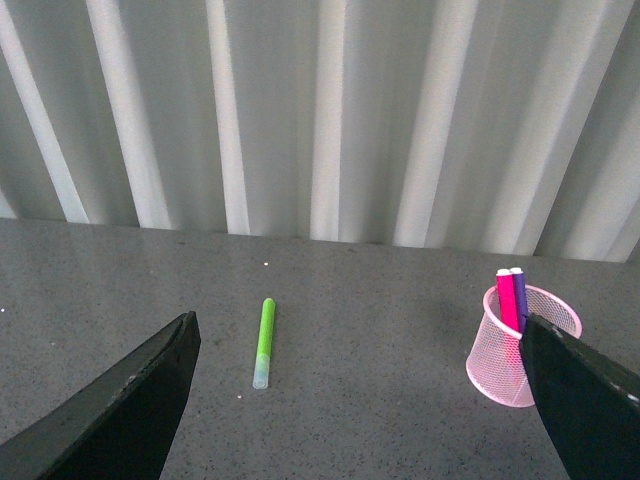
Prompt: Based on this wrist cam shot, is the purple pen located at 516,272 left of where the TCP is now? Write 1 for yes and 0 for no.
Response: 0

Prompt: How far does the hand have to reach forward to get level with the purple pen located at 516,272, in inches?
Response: I'd say 9.3in.

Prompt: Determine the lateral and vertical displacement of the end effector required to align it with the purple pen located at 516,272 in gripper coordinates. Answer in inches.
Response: To line the gripper up with the purple pen located at 516,272 in its own frame, it should move 7.0in to the right and 5.5in down.

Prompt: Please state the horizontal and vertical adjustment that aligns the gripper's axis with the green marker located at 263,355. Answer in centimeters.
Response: The gripper should go 7.1cm to the left and 25.7cm down.

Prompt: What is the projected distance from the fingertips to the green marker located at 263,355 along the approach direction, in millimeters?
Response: 245mm in the pointing direction.

